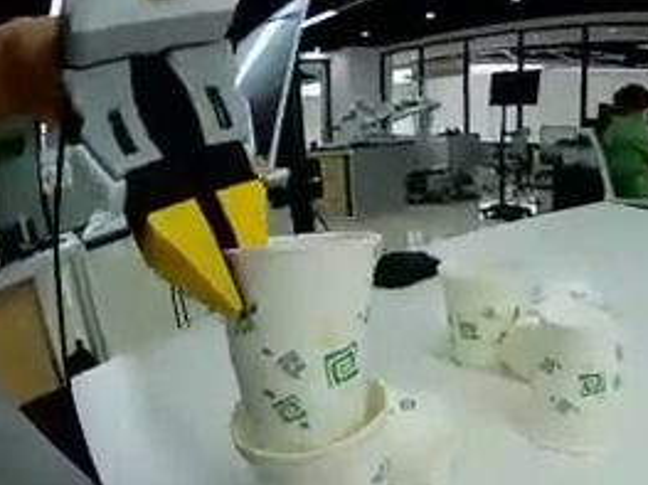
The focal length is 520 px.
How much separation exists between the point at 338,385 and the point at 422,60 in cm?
509.9

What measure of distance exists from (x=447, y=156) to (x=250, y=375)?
4.099 metres

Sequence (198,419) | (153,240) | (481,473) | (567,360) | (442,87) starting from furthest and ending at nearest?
1. (442,87)
2. (198,419)
3. (567,360)
4. (481,473)
5. (153,240)

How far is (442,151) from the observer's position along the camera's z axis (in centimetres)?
412.1

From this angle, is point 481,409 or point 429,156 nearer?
point 481,409

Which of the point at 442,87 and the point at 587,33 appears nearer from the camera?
the point at 587,33

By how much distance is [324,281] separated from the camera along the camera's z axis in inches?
6.88

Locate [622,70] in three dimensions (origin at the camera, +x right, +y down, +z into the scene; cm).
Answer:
(245.2, -167.1, 389.9)

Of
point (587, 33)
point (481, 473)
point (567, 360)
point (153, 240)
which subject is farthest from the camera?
point (587, 33)

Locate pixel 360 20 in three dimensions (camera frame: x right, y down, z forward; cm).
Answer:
(20.9, -225.7, 498.4)

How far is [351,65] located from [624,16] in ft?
8.573

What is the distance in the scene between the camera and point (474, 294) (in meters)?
0.374

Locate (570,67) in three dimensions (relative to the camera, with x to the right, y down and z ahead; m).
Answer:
(2.076, -1.697, 4.188)

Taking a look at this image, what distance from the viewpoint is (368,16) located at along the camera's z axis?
4.908 metres

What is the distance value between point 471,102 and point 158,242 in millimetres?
4807

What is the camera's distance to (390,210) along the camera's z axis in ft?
13.573

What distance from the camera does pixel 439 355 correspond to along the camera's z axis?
15.26 inches

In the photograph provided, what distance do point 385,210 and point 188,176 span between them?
3.982 metres

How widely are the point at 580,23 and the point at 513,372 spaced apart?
474.1 cm

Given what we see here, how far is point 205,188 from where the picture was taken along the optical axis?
7.73 inches

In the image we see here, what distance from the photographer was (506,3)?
428.5 cm

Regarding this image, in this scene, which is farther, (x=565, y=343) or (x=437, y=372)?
(x=437, y=372)

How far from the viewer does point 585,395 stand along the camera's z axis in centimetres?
27.6
